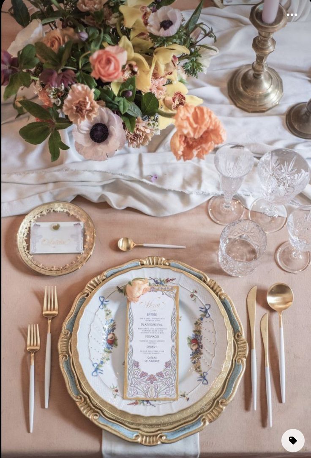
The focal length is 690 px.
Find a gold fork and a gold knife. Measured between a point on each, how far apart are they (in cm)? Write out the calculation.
Gold fork: pixel (49, 314), depth ≈ 122.9 cm
Gold knife: pixel (253, 350), depth ≈ 120.2 cm
Gap across the image ≈ 36.4 cm
Depth gap = 122.9 - 120.2 = 2.7 cm
Total distance = √(gap across the image² + depth gap²) = √(36.4² + 2.7²) = 36.5 cm
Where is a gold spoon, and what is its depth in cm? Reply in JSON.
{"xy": [280, 305], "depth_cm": 124.1}
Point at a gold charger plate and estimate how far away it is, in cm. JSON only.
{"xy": [154, 423], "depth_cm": 114.7}
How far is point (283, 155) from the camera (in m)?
1.297
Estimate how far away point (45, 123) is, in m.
1.148
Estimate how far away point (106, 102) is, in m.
1.125
